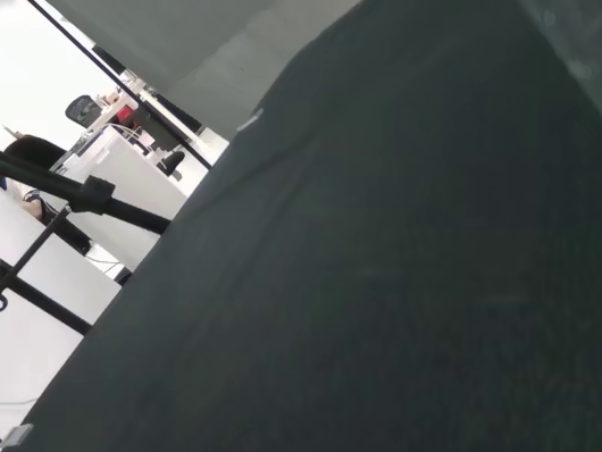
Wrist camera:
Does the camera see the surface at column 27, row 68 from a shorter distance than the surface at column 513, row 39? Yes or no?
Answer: no
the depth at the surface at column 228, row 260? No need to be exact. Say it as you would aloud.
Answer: fifty centimetres
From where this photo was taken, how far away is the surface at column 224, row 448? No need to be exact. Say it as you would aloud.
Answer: thirty-one centimetres
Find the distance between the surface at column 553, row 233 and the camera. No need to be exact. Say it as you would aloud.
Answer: twenty-four centimetres
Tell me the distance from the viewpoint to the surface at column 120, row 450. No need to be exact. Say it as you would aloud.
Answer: forty centimetres
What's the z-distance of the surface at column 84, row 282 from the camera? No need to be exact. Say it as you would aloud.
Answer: two hundred ninety centimetres
